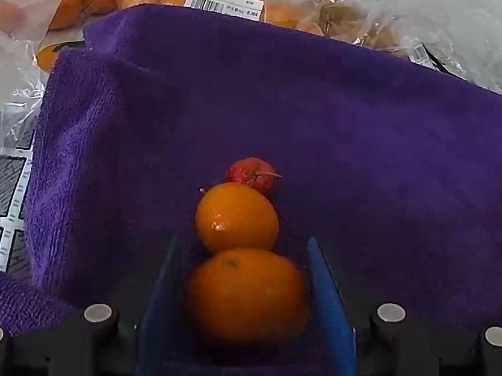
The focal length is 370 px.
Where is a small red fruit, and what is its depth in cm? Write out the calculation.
Location: (252, 176)
Edge pixels: (230, 165), (276, 182)
Size in the image = √((276 − 230)² + (182 − 165)²) = 49 px
Actual size ≈ 2.1 cm
Depth = focal length × actual size / size in the image = 370 × 2.1 / 49 = 15.9 cm
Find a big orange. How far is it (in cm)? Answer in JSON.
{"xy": [247, 295], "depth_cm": 10.4}
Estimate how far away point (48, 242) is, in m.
0.099
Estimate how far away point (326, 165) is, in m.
0.201
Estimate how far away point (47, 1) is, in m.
0.181
